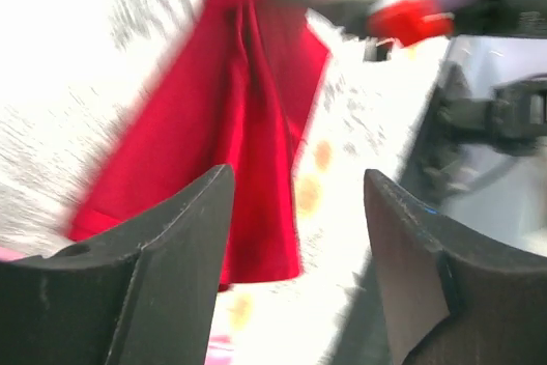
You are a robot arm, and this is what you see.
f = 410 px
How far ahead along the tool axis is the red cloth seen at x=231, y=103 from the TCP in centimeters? Approx. 10.1 centimeters
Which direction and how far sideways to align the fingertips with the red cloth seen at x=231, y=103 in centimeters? Left by 4.5 centimeters
